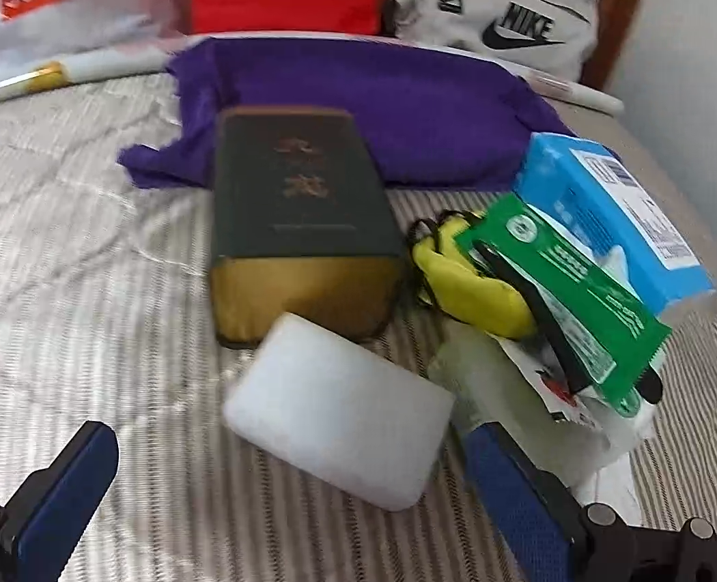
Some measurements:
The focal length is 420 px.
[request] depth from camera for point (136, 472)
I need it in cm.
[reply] 14.4 centimeters
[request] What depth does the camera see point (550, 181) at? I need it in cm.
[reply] 27.4 centimeters
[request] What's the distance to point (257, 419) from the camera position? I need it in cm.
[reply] 14.4 centimeters
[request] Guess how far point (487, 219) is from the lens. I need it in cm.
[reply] 23.2 centimeters
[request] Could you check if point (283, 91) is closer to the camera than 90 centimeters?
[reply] Yes
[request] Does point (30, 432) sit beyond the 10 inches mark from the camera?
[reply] No
